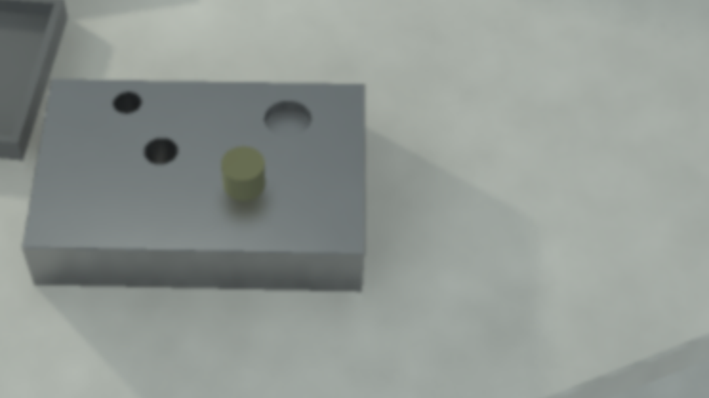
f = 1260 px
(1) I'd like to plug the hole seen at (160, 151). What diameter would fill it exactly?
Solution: 1.8 cm.
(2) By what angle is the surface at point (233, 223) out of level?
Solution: 0°.
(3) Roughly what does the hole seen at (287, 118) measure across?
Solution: 2.5 cm.
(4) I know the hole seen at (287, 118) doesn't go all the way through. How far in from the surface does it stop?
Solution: 0.7 cm.
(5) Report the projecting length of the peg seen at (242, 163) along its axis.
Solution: 1.7 cm.
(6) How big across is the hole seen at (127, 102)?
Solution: 1.6 cm.
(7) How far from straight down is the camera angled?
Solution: 37°.
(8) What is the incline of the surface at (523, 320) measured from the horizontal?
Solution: 0°.
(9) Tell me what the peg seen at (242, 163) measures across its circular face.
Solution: 2.2 cm.
